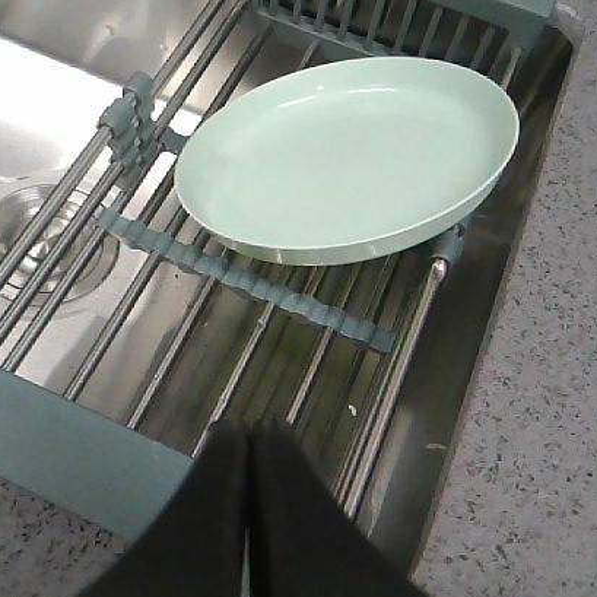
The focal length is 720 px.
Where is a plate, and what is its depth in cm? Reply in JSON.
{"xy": [339, 162], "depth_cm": 41.4}
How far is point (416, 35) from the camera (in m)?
0.463
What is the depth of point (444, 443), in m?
0.287
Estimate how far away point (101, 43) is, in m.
0.582
